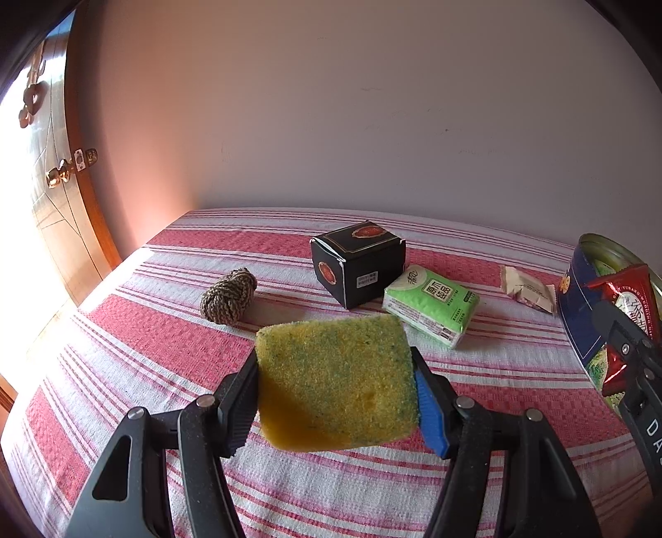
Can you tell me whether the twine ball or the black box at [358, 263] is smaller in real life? The twine ball
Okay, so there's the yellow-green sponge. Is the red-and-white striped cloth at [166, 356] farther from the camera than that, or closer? Farther
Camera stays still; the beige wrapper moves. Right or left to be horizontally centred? Left
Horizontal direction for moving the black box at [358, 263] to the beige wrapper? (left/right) Right
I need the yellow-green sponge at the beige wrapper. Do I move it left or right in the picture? Right
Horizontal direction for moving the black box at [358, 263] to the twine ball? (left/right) Left
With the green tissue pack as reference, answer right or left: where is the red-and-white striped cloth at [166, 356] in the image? Left
